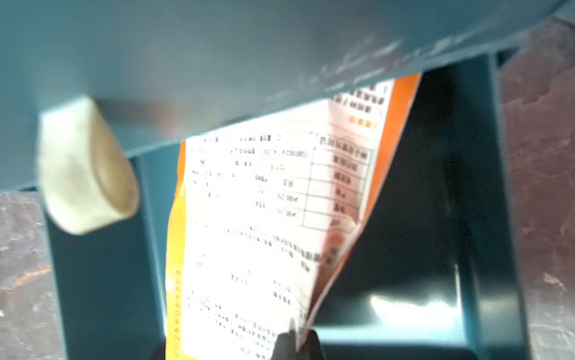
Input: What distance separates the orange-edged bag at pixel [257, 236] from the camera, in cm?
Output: The orange-edged bag at pixel [257, 236] sits about 10.2 cm away.
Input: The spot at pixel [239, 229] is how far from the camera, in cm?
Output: About 10.9 cm from the camera.
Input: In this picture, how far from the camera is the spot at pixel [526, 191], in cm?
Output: About 12.7 cm.
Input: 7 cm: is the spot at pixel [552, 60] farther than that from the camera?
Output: yes
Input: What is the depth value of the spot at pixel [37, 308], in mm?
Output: I'd say 238 mm.
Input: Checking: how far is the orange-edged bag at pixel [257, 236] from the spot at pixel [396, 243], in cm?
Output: roughly 7.7 cm
